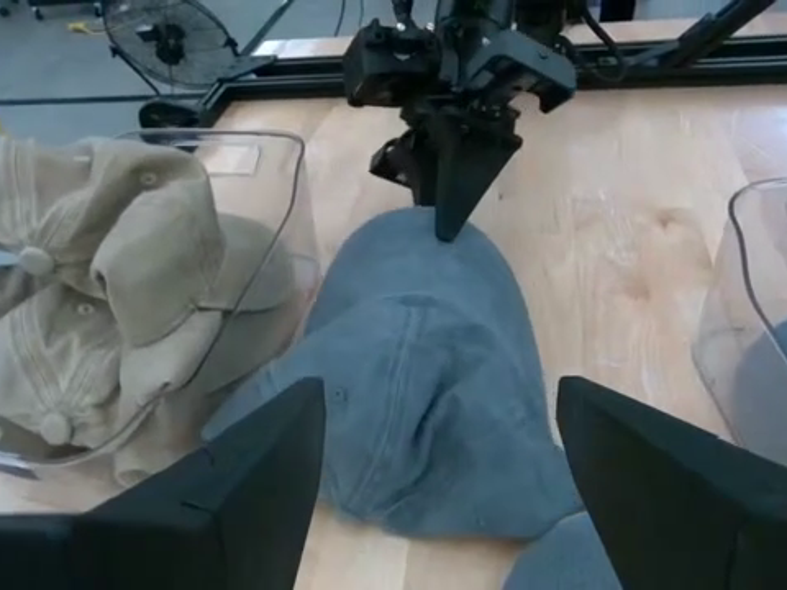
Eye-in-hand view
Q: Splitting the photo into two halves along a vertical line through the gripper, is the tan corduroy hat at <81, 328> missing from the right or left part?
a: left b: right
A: b
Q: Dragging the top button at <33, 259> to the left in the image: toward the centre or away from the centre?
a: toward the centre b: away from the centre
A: b
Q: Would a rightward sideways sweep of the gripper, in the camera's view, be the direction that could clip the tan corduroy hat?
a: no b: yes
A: a
